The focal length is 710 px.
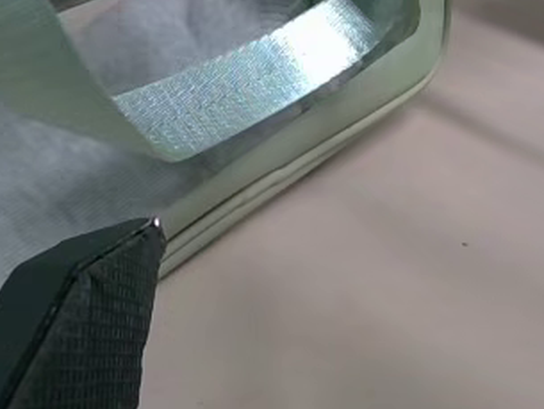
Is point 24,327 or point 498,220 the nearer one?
point 24,327

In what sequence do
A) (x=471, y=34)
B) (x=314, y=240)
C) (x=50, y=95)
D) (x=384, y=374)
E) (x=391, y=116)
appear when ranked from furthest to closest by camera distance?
1. (x=471, y=34)
2. (x=391, y=116)
3. (x=314, y=240)
4. (x=384, y=374)
5. (x=50, y=95)

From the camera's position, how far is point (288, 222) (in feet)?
0.872

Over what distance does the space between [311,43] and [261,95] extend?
0.028 meters

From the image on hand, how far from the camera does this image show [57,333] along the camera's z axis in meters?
0.071

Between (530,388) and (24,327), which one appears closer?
(24,327)

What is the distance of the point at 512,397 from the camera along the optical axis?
207 millimetres

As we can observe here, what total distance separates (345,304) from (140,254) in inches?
5.82

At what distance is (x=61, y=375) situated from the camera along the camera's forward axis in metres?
0.071

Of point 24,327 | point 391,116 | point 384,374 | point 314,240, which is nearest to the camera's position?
point 24,327

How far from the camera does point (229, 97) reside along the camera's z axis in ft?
0.714

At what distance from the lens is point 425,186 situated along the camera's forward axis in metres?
0.283

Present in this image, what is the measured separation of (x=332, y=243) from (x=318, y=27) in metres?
0.078

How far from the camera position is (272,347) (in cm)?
22.2

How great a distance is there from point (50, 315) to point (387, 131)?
25.4 centimetres

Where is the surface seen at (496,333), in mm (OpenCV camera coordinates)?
(75, 43, 226)

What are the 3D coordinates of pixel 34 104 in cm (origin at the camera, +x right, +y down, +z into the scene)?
(-5.7, -2.4, 17.6)

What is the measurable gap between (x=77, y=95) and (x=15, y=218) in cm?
5.9

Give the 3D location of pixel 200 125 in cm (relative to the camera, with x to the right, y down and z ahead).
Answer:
(-2.1, -2.3, 21.1)

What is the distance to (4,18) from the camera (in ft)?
0.535

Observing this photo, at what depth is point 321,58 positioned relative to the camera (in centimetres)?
23.9

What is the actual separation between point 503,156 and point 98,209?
0.173 metres
